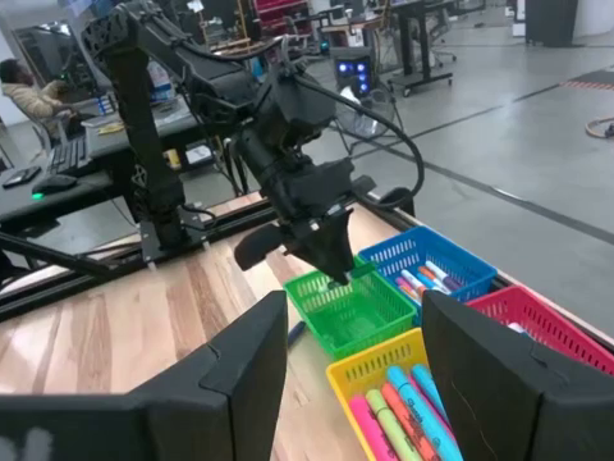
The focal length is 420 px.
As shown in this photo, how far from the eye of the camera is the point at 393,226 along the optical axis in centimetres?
73.1

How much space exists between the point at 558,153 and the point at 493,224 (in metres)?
1.012

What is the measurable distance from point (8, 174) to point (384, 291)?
135.7 cm

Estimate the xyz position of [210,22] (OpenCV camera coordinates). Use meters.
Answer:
(-1.058, -2.278, 4.540)

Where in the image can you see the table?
[186, 301]

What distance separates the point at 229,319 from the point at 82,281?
34.3cm

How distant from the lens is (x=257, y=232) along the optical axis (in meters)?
0.434

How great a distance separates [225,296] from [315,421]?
28.4 centimetres

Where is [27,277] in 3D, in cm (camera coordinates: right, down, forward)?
(-54.8, 9.2, 81.5)

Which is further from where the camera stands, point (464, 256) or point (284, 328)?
point (464, 256)

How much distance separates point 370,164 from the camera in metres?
3.222

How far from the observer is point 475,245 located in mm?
2067

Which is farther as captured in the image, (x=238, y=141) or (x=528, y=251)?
(x=528, y=251)

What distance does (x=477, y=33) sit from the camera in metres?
5.370

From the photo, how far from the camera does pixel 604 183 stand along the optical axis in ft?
7.530

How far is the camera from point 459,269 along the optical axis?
0.533 metres

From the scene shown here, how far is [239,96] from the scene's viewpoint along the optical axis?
44.5 centimetres
